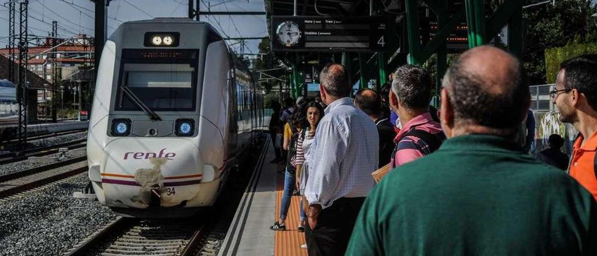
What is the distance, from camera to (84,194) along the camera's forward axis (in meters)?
10.3

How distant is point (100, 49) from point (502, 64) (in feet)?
64.6

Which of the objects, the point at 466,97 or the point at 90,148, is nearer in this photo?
the point at 466,97

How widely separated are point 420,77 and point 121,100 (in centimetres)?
688

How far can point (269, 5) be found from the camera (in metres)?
19.5

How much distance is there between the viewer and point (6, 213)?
433 inches

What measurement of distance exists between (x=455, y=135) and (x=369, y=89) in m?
3.81

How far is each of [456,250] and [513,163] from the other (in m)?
0.27

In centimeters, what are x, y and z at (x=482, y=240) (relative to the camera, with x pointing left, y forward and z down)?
(-47, 176, 29)

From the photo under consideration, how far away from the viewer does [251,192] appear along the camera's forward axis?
39.4 ft

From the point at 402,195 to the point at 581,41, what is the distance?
1036 inches

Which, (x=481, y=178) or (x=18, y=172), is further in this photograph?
(x=18, y=172)

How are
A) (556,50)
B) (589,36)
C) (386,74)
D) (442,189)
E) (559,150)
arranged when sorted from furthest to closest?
(589,36) → (556,50) → (386,74) → (559,150) → (442,189)

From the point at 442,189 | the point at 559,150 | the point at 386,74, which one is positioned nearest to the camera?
the point at 442,189

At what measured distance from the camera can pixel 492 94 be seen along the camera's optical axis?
1844 mm

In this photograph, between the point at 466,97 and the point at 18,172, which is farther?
the point at 18,172

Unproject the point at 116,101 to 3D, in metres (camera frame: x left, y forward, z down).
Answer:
(2.47, 9.45, -0.36)

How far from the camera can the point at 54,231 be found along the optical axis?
9.47 m

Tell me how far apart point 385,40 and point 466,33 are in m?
3.28

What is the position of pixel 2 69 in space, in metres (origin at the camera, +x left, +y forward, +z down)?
(24.65, 57.84, -4.87)

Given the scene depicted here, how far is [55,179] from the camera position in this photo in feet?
52.3

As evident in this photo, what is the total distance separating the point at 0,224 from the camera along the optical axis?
9969 millimetres

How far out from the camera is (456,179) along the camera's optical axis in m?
1.76
